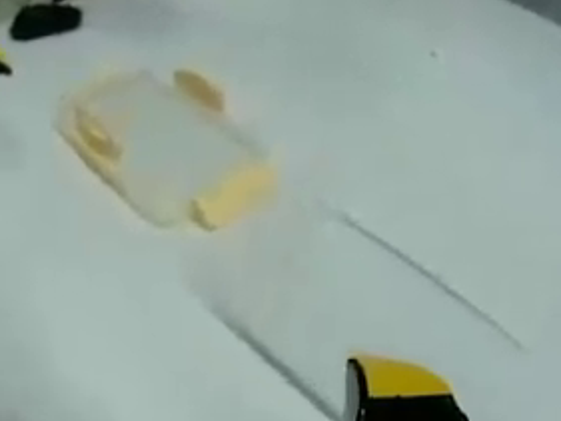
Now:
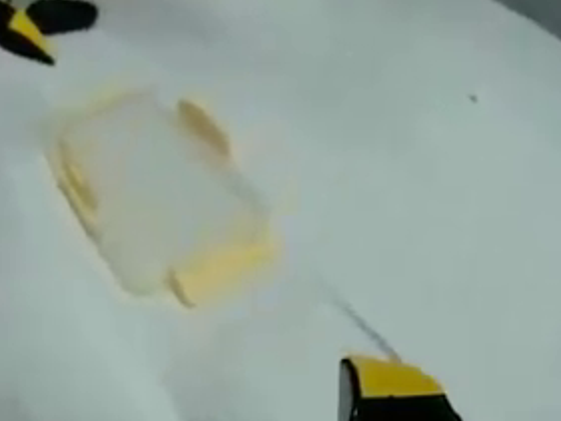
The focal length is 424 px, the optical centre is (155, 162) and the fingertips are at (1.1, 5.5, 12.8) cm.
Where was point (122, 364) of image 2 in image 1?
[158, 283]
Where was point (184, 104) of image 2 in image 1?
[180, 74]
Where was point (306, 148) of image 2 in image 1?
[291, 103]
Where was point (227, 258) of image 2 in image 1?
[238, 191]
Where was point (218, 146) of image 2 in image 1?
[214, 105]
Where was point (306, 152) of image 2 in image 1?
[292, 106]
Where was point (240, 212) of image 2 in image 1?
[242, 156]
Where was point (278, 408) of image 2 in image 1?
[304, 305]
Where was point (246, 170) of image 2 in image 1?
[241, 123]
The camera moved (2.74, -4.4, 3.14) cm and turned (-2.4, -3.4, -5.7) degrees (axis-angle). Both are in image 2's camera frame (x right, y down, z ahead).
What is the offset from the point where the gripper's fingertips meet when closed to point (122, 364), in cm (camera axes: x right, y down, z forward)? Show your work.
In image 1: (158, 283)
Lens distortion: too large to triangulate
Depth ≈ 20.1 cm
Right of the camera ≈ -1.7 cm
Down from the camera ≈ 10.4 cm
Offset = (right, down, depth) − fingertips = (-1.7, 10.4, 20.1) − (1.1, 5.5, 12.8) = (-2.8, 4.9, 7.3) cm
Between the fingers? no
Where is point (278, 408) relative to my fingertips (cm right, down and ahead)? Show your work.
In image 1: (304, 305)
Lens distortion: too large to triangulate
Depth ≈ 17.8 cm
Right of the camera ≈ 6.1 cm
Down from the camera ≈ 12.2 cm
Offset = (right, down, depth) − fingertips = (6.1, 12.2, 17.8) − (1.1, 5.5, 12.8) = (5.0, 6.7, 5.0) cm
Between the fingers? no
